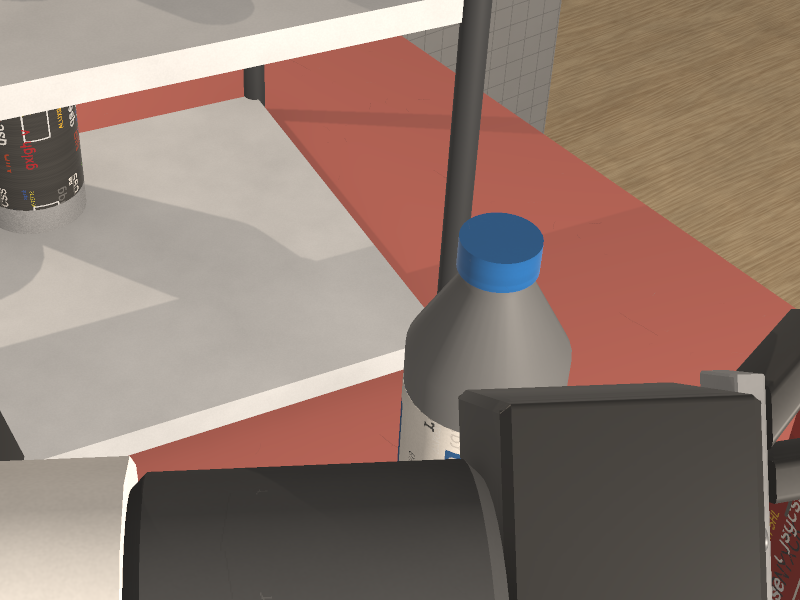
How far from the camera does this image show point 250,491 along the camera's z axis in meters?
0.255

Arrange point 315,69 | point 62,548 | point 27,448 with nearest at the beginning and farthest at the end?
point 62,548
point 27,448
point 315,69

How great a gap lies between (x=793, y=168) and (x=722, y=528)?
1868 millimetres

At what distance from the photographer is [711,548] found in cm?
25.1

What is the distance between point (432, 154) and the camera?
0.840 meters

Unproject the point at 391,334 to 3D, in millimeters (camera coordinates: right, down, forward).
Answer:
(-4, 17, 693)

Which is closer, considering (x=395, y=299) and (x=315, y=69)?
(x=395, y=299)

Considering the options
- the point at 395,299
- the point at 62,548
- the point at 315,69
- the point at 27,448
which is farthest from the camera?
the point at 315,69

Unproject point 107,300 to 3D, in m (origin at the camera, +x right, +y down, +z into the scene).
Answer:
(-0.144, 0.000, 0.703)

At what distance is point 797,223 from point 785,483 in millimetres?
1737

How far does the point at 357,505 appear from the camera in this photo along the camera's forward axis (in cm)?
25.2

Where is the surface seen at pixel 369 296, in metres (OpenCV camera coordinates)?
(-0.015, -0.002, 0.715)

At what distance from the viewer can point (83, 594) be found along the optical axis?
23.4 cm

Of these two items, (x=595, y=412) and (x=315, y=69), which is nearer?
(x=595, y=412)

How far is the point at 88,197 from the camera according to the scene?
76.8 centimetres

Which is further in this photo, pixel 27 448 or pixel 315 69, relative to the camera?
pixel 315 69

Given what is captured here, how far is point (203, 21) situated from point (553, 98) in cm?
164.7

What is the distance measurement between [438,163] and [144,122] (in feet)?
0.567

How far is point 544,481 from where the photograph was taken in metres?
0.248

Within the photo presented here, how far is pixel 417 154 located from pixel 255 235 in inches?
5.33

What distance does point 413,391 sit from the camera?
0.529 meters

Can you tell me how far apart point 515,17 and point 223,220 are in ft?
3.680

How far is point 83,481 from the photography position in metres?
0.251
